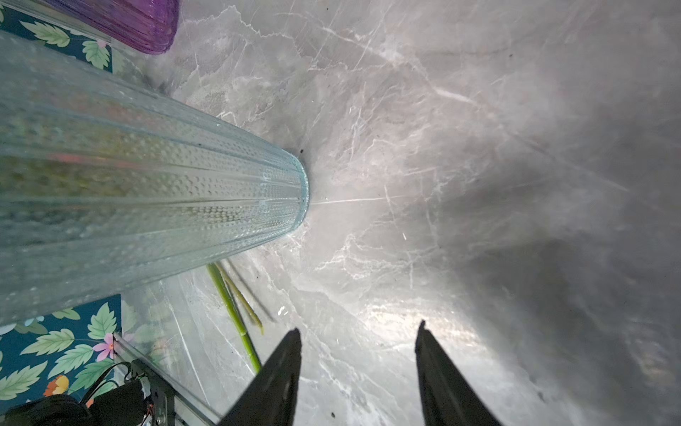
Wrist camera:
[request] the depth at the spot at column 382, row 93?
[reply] 14.9 cm
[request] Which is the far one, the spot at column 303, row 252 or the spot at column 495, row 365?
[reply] the spot at column 303, row 252
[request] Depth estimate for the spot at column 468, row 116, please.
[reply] 12.1 cm
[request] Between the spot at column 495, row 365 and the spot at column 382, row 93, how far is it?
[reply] 15.0 cm
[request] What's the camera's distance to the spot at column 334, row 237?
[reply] 17.3 cm
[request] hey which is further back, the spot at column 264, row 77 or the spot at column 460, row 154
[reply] the spot at column 264, row 77
